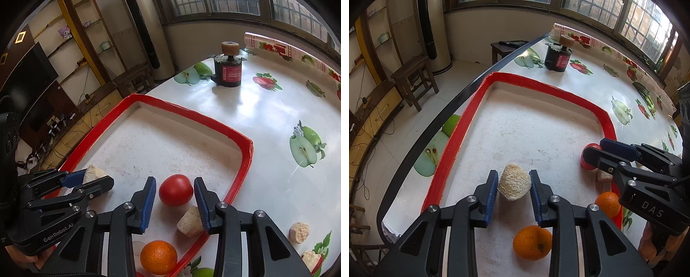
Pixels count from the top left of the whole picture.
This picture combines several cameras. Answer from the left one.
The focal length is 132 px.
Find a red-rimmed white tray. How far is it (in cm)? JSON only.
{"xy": [191, 116], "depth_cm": 16.7}
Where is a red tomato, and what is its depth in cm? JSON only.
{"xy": [175, 189], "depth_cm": 11.6}
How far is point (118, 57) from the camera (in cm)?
140.8
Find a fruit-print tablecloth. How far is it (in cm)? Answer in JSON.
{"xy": [277, 119], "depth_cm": 16.5}
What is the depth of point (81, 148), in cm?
17.3
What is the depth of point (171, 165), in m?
0.157
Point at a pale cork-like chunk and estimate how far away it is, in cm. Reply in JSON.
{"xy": [189, 222], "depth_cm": 10.3}
